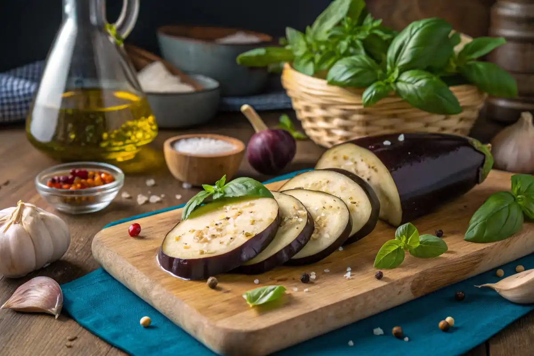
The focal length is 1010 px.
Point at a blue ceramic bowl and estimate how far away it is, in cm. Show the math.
Pixel: (213, 56)
Opposite edges: (157, 32), (267, 80)
Size in pixels = √((267 - 157)² + (80 - 32)²) = 120 px
Physical size ≈ 14.4 cm
Distance from the camera = focal length · physical size / size in pixels = 1010 · 14.4 / 120 = 121.2 cm
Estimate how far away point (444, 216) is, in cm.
87.5
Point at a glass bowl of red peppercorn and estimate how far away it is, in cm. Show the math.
Pixel: (80, 186)
Opposite edges: (37, 188), (123, 182)
Size in pixels = √((123 - 37)² + (188 - 182)²) = 86 px
Physical size ≈ 7.7 cm
Distance from the camera = focal length · physical size / size in pixels = 1010 · 7.7 / 86 = 90.4 cm
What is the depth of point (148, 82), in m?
1.143
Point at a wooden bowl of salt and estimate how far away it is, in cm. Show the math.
Pixel: (203, 158)
Opposite edges: (165, 158), (242, 157)
Size in pixels = √((242 - 165)² + (158 - 157)²) = 77 px
Physical size ≈ 7.3 cm
Distance from the camera = focal length · physical size / size in pixels = 1010 · 7.3 / 77 = 95.8 cm
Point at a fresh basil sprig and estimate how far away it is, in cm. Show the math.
Pixel: (226, 192)
Opposite edges: (184, 206), (261, 184)
Size in pixels = √((261 - 184)² + (206 - 184)²) = 80 px
Physical size ≈ 6.4 cm
Distance from the camera = focal length · physical size / size in pixels = 1010 · 6.4 / 80 = 80.8 cm
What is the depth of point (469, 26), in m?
1.264
